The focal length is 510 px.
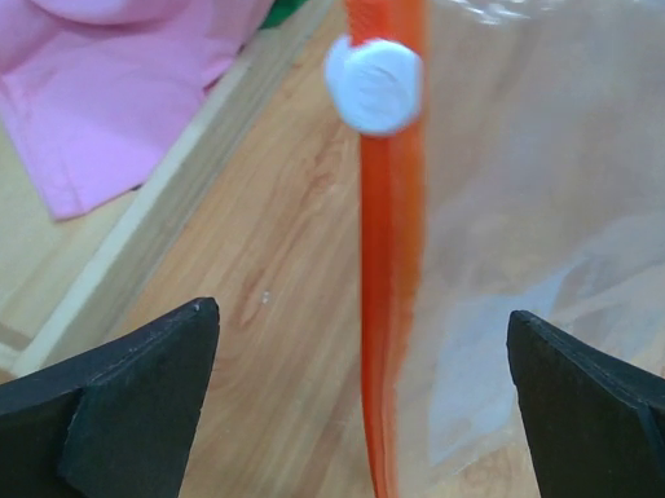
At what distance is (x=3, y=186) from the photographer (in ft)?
1.372

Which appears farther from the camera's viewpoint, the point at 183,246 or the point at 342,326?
the point at 183,246

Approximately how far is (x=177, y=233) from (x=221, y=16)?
165mm

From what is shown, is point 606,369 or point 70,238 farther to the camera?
point 70,238

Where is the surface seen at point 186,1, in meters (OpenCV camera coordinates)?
(-0.126, -0.214, 0.445)

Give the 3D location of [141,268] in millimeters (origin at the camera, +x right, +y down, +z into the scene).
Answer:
(-137, 14, 371)

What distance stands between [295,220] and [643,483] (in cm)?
34.8

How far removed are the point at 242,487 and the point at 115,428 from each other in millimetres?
256

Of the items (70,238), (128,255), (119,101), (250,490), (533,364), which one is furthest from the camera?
(119,101)

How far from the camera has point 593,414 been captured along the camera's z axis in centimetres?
8.9

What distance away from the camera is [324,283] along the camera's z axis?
1.251 ft

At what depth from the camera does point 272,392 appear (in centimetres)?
34.5

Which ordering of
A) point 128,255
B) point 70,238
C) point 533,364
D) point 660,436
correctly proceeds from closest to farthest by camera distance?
point 660,436 → point 533,364 → point 128,255 → point 70,238

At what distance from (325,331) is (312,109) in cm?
21.0

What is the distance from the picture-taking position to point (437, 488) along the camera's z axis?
315 mm

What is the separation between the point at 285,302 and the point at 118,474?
283 millimetres

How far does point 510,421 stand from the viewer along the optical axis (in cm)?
33.1

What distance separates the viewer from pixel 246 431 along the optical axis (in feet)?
1.096

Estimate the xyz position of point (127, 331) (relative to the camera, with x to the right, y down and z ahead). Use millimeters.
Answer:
(-145, 59, 366)

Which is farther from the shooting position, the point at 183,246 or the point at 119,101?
the point at 119,101

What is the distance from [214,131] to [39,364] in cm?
20.1

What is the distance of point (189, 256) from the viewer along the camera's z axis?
1.292 ft

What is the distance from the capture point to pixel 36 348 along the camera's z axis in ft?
1.012
